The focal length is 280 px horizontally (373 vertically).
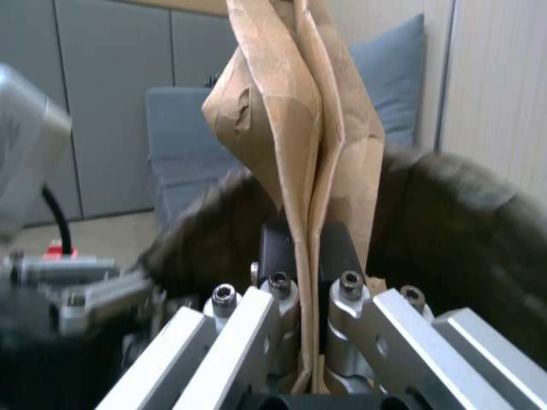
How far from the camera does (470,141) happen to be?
779mm

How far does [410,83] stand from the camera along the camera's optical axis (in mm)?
814

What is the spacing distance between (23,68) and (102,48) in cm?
33.4

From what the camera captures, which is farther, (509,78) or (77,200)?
(77,200)

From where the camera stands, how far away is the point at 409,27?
2.669 feet

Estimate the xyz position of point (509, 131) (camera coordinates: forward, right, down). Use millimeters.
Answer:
(694, 584, -136)

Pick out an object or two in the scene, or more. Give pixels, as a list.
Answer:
- paper bag [285, 125]

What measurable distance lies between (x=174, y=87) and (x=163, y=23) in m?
0.245

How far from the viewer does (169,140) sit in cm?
149.0

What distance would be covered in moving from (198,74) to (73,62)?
23.57 inches

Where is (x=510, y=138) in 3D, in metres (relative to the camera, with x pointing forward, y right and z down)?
(0.694, 0.585, -0.122)

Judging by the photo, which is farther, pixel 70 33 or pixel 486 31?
pixel 70 33

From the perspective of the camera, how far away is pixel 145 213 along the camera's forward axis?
1498 mm

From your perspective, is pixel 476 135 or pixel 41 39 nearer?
pixel 476 135

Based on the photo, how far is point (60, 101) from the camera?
4.462 ft

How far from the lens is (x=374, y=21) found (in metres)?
1.007

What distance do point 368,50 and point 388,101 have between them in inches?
5.76

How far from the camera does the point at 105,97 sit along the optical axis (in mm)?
1430
